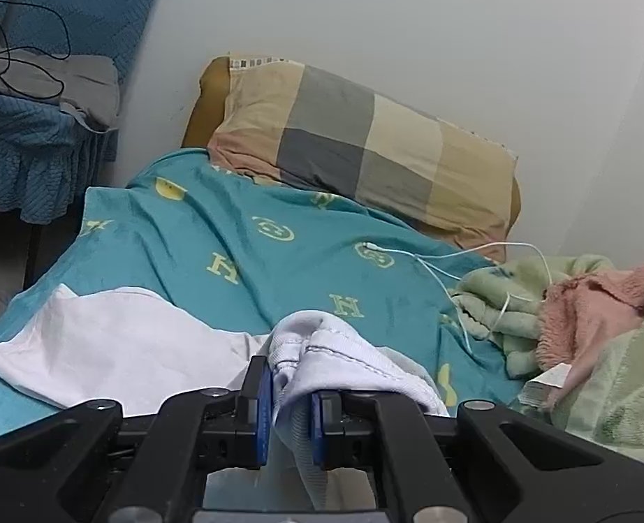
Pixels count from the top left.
the spot at (593, 143) distance to camera (inches) ... 53
nearer item, the spot at (276, 200) vs the spot at (255, 244) ... spot at (255, 244)
measured distance the spot at (471, 342) to the spot at (235, 180) (inches) ... 19
deeper of the spot at (235, 180) and the spot at (333, 266) ... spot at (235, 180)
lens-to-spot at (583, 383) distance (inches) ... 22
